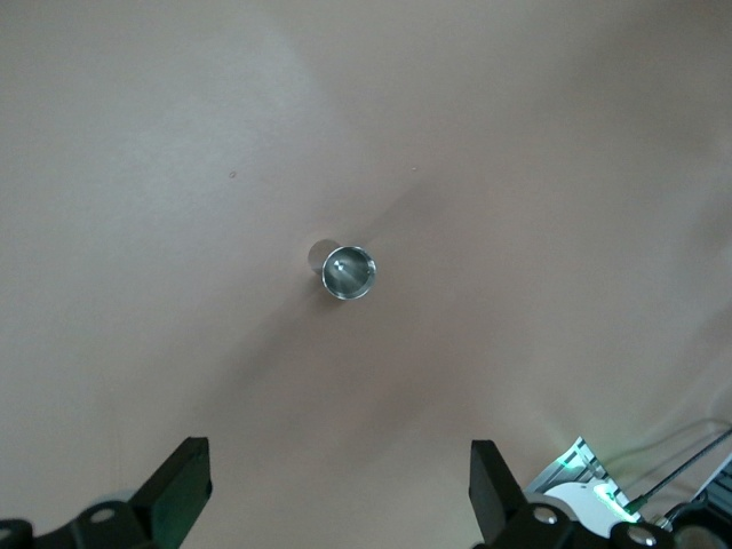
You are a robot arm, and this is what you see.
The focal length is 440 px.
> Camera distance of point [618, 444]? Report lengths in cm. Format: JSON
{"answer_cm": 65.9}
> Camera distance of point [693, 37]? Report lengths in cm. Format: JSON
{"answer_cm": 58.6}
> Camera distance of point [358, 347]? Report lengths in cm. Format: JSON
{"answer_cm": 52.0}
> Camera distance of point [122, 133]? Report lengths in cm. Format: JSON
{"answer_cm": 42.0}
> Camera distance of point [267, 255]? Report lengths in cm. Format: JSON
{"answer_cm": 47.5}
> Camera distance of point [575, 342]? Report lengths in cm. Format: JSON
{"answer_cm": 60.9}
